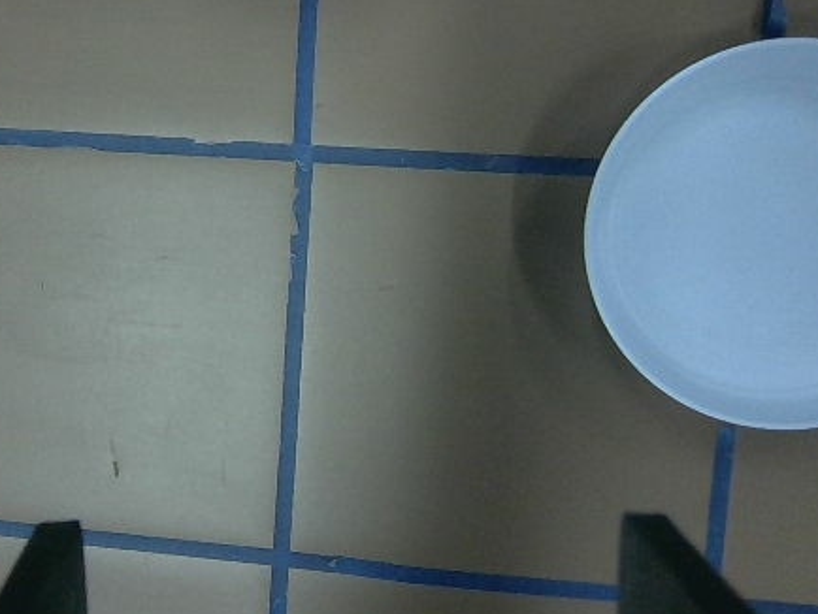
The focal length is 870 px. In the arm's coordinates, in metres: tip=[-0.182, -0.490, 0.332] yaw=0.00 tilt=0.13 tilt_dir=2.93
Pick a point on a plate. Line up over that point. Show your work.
Plate: pixel (732, 226)
Where the gripper would land: (375, 275)
Offset right in the image: about 0.190 m
Offset up in the image: about 0.028 m
Image right, in the arm's axes = (cos(yaw), sin(yaw)) = (cos(0.00), sin(0.00)) = (1.000, 0.000)
Image up, in the arm's axes = (-sin(yaw), cos(yaw)) = (0.000, 1.000)
Move = offset right * image right + offset up * image up = 0.190 * (1.000, 0.000) + 0.028 * (0.000, 1.000) = (0.190, 0.028) m
Goal = tip + move = (-0.182, -0.490) + (0.190, 0.028) = (0.008, -0.462) m
Length of the move = sqrt(0.190^2 + 0.028^2) = 0.192 m
Lined up to begin with (within 0.02 m)? 0.192 >= 0.02, so no
